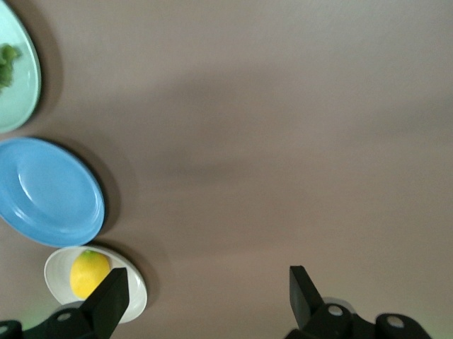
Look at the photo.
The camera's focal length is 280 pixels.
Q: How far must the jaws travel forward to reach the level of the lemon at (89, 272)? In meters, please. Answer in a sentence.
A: Along the tool axis, the lemon at (89, 272) sits beyond the tool tip by 0.279 m.
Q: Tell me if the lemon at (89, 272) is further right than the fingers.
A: Nope
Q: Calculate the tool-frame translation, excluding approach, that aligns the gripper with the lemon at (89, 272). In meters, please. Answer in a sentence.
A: The in-plane displacement from the gripper axis to the lemon at (89, 272) amounts to 0.219 m left and 0.144 m down.
